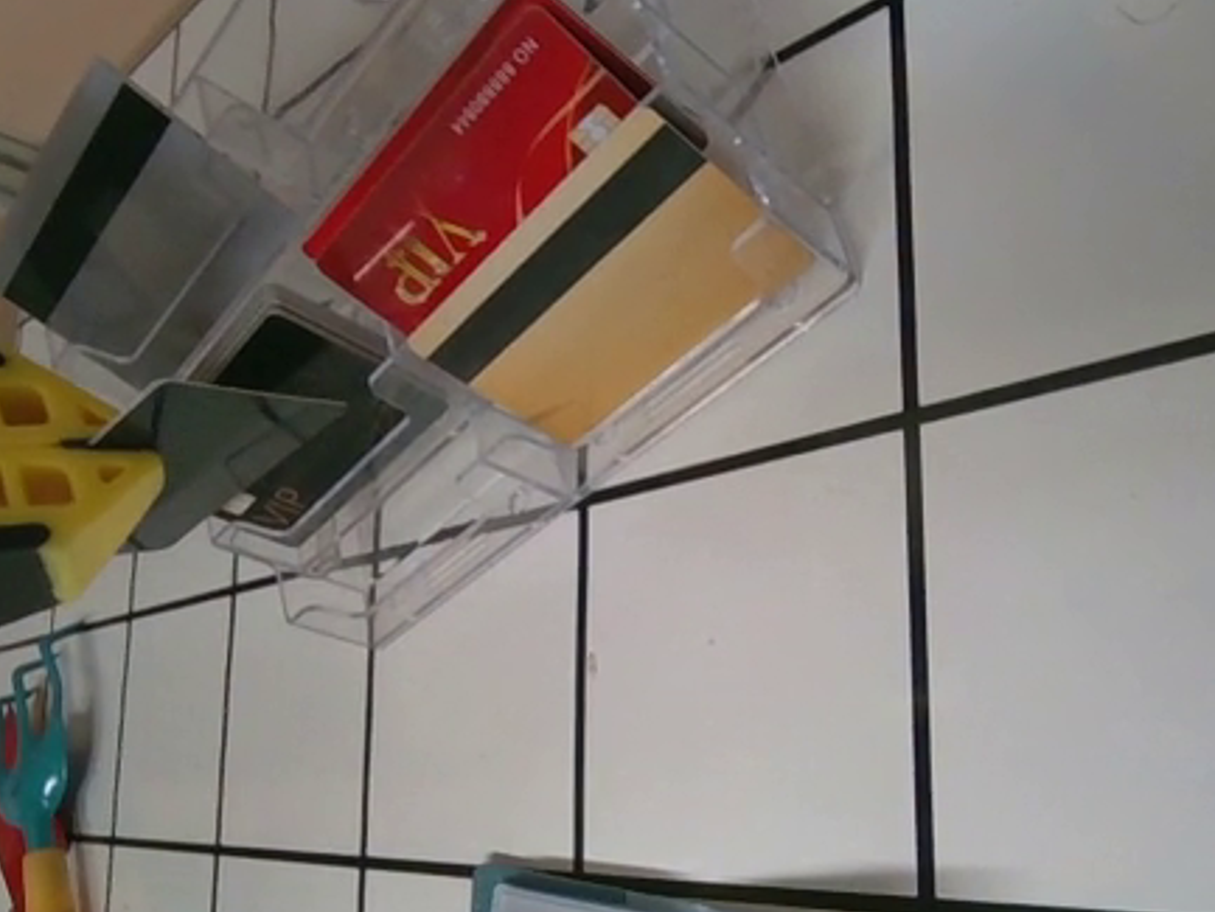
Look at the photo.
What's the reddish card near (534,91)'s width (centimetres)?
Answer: 3.2
